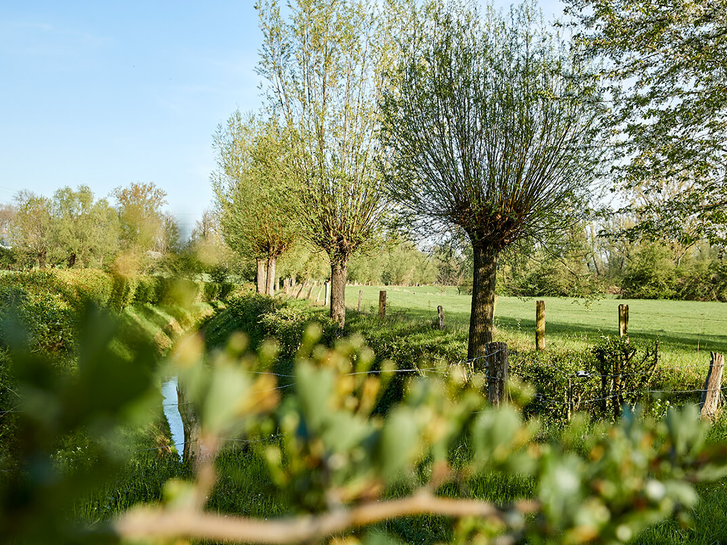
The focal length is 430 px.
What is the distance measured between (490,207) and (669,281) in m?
46.4

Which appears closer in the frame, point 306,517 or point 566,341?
point 306,517

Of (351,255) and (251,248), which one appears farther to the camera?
(251,248)

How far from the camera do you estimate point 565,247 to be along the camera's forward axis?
29.0ft

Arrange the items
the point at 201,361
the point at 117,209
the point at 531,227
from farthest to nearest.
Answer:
1. the point at 117,209
2. the point at 531,227
3. the point at 201,361

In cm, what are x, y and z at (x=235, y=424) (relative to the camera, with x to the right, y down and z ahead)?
(-13, 15, 43)

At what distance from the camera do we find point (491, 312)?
888 cm

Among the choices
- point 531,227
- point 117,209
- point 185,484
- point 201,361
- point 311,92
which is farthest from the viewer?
point 117,209

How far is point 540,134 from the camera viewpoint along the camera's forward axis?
8289 millimetres

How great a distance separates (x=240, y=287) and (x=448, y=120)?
26.7m

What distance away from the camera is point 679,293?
146 feet

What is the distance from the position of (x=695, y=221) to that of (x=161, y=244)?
42.0 ft

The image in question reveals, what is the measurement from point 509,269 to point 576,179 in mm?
3115

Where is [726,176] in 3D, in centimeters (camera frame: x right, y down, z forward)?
(915, -241, 1046)

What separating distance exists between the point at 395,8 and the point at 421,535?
43.8 ft

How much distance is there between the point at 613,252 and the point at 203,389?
54.0 m

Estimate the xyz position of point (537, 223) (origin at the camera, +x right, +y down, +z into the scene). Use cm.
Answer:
(351, -100, 853)

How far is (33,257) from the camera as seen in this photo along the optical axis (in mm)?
38582

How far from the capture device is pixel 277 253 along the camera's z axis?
2853cm

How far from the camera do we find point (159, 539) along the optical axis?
1.22 feet

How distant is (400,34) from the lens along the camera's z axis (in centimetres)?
1202

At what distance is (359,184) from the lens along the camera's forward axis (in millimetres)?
13515
